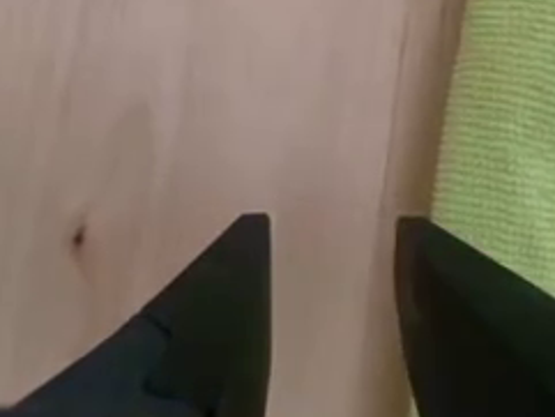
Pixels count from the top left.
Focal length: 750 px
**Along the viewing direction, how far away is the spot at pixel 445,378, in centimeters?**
It's about 8.8cm away.

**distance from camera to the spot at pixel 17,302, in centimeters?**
Roughly 15.5cm from the viewpoint.

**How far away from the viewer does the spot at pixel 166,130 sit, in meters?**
0.158m.

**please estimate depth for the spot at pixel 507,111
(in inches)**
6.4in, roughly.

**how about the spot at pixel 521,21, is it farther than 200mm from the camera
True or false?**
false

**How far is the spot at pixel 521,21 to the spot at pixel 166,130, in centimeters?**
Roughly 8.1cm.

